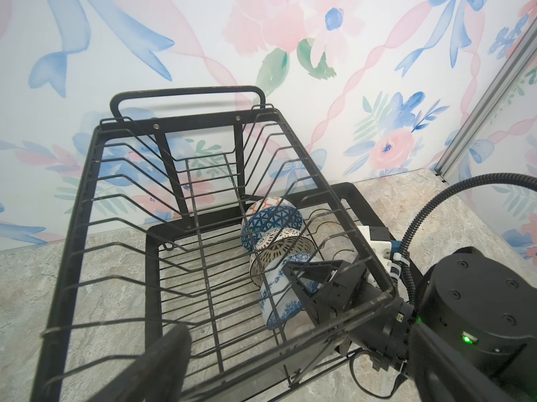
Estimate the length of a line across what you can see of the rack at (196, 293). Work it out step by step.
Real span ≈ 22.0 cm
Edges: (65, 243), (367, 243)
Span in the image = 367 - 65 = 302 px
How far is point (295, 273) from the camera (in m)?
0.283
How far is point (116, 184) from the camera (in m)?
0.396
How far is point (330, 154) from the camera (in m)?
0.540
